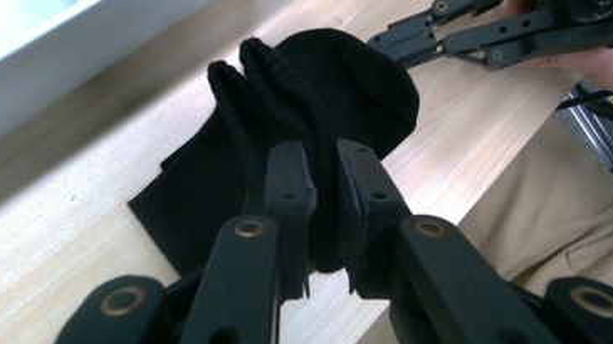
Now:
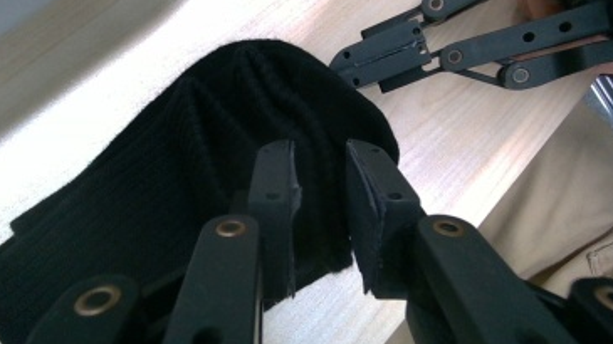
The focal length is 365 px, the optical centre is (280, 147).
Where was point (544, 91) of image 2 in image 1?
[524, 106]
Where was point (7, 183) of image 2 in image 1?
[137, 145]
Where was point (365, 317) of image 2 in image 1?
hidden
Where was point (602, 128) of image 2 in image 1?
[578, 146]
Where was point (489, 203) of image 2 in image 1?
[481, 190]
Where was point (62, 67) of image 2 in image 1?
[178, 67]
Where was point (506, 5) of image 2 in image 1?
hidden
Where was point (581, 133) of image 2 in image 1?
[561, 149]
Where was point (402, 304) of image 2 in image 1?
hidden
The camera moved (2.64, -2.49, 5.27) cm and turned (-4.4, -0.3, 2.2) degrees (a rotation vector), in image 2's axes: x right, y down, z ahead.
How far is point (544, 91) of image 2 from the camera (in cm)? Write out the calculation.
In image 1: (524, 106)
Lens distortion: small
With the camera's turn undone = (524, 106) rotated by (4.4, 0.3, -2.2) degrees = (528, 68)
Parallax in y = 68 - 91 = -23 px
Pixels from centre = 68 - 147 = -79 px
Depth = (focal length * move down - pixels from centre * move ahead) / parallax = (365 * (-2.49) - (-79) * 5.27) / (-23) = (-908.85 - (-416.33)) / (-23) = -492.52 / (-23) = 21.4 cm
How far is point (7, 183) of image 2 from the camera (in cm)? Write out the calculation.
In image 1: (137, 145)
Lens distortion: small
With the camera's turn undone = (137, 145) rotated by (4.4, 0.3, -2.2) degrees = (138, 122)
Parallax in x = 138 - 7 = 131 px
Pixels from centre = 138 - 280 = -142 px
Depth = (focal length * move right - pixels from centre * move ahead) / parallax = (365 * 2.64 - (-142) * 5.27) / 131 = (963.6 - (-748.34)) / 131 = 1711.94 / 131 = 13.1 cm
